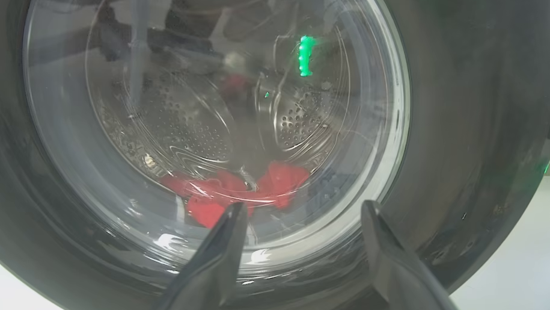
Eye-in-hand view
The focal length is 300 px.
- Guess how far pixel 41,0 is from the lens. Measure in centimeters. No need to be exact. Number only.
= 23
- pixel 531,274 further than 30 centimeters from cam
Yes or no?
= Yes
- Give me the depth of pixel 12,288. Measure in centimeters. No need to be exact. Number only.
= 33
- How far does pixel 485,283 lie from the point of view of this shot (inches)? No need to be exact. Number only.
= 26
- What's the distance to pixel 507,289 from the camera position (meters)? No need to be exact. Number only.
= 0.64
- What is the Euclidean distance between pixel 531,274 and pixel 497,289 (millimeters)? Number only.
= 137
